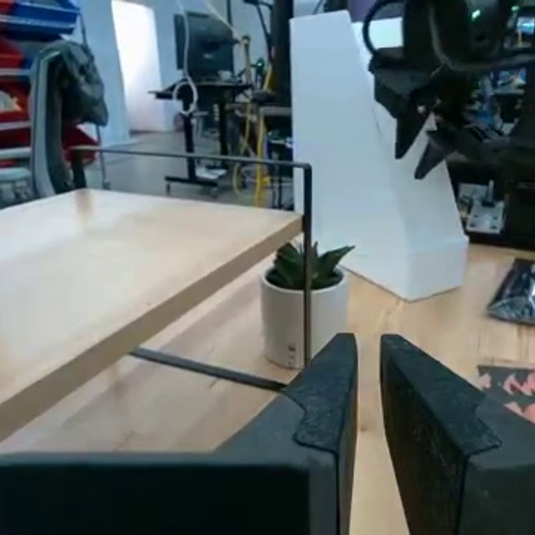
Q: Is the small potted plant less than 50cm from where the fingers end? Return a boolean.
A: true
